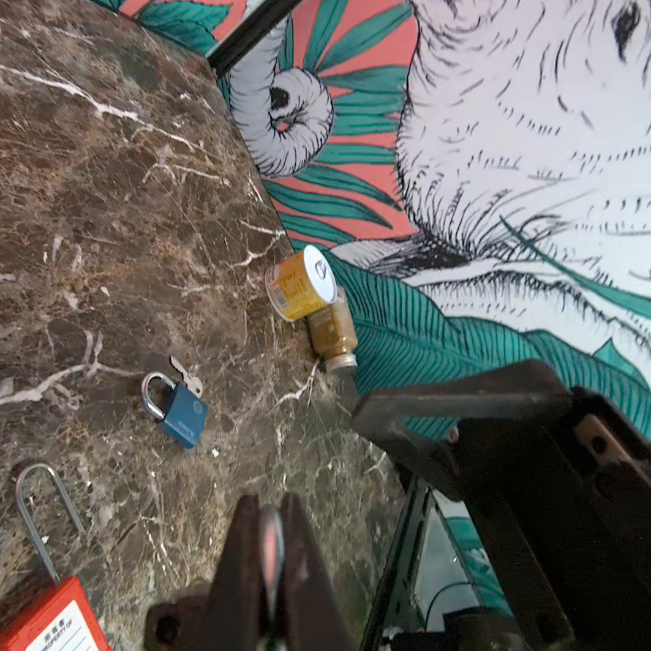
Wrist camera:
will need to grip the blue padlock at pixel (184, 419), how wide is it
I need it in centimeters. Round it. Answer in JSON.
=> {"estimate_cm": 3}
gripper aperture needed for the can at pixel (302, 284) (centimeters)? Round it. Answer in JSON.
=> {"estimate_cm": 9}
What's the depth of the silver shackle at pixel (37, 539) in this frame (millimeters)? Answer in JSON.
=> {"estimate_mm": 222}
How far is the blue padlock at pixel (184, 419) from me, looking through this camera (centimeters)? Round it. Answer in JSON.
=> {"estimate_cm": 32}
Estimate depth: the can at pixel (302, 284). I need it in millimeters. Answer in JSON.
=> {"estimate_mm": 501}
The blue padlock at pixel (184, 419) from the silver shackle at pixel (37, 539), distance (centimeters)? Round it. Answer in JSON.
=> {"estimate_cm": 12}
